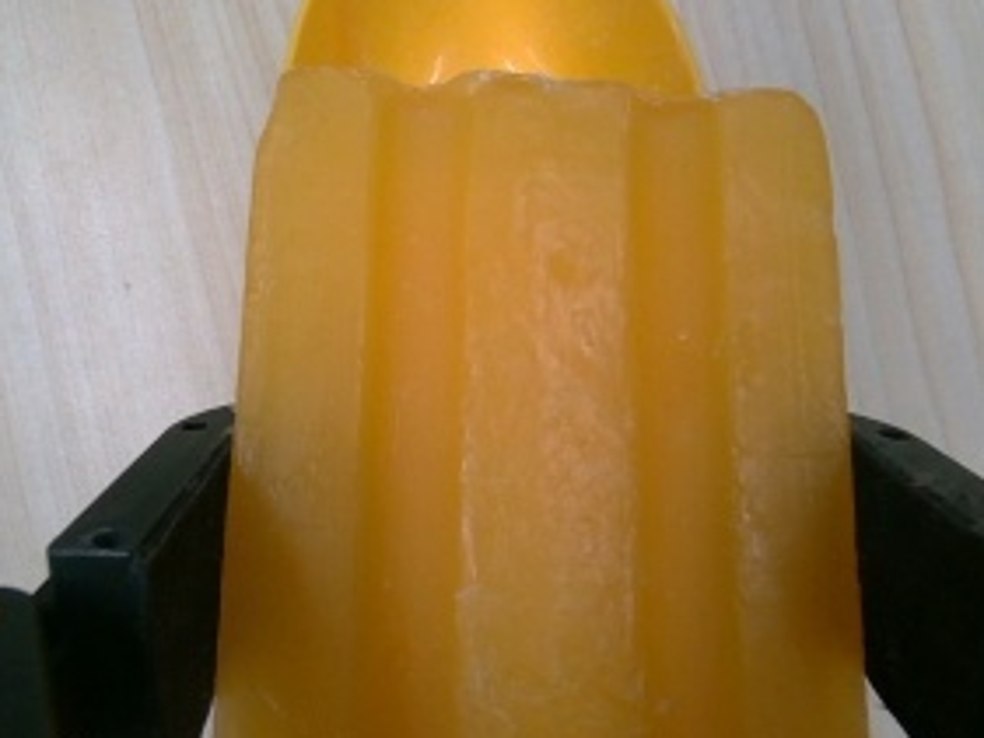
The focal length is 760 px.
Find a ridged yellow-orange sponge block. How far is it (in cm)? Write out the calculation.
Location: (541, 578)
Edge pixels: (236, 440), (845, 440)
Apparent size = 845 - 236 = 609 px
True size ≈ 6.2 cm
Depth = focal length × true size / apparent size = 760 × 6.2 / 609 = 7.7 cm
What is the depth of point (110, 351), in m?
0.180
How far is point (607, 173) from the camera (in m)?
0.079
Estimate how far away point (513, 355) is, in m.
0.076
